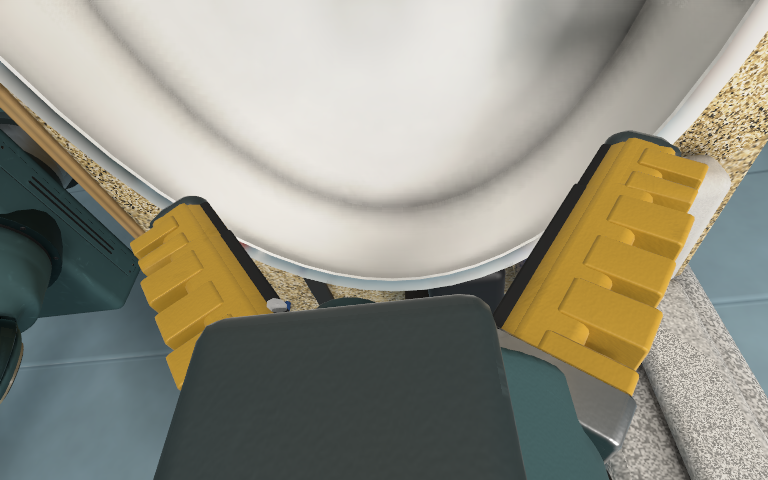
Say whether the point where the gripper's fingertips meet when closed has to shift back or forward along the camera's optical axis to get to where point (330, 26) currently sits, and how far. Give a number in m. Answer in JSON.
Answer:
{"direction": "forward", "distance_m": 0.217}

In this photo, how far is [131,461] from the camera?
742 mm

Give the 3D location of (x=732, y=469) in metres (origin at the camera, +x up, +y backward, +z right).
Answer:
(-0.269, -0.483, 0.409)

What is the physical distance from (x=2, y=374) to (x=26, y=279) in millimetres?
121

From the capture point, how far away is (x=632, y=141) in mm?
104

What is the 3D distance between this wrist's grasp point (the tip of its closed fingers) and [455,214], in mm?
364

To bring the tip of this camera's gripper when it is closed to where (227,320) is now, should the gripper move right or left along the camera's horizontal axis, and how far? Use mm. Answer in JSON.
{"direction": "left", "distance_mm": 21}

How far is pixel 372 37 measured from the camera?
0.354m

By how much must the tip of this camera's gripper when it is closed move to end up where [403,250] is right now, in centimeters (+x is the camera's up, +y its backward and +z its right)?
(-2.4, -34.3, 1.8)

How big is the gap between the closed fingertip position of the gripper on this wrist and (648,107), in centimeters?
28.9

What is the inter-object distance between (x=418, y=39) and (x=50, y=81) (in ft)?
0.910

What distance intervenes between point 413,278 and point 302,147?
0.604 ft

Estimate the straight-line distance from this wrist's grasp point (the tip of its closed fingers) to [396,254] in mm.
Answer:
341

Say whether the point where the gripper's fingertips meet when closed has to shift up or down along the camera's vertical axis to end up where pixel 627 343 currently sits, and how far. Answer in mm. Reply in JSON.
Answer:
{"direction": "down", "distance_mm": 30}

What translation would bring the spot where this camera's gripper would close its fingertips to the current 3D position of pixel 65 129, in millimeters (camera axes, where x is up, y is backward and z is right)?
(63, -149, -221)

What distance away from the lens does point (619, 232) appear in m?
0.087

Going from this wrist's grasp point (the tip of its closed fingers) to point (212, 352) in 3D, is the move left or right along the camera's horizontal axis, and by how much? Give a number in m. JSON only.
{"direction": "left", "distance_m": 0.022}

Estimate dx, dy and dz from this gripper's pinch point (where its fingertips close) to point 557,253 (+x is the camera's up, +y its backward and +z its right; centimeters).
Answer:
(-1.5, 4.2, 3.2)

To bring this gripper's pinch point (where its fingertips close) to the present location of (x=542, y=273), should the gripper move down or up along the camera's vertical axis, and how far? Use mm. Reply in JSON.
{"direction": "down", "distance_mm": 19}

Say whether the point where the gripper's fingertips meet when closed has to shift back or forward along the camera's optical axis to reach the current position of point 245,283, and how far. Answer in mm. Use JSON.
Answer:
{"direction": "back", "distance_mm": 31}
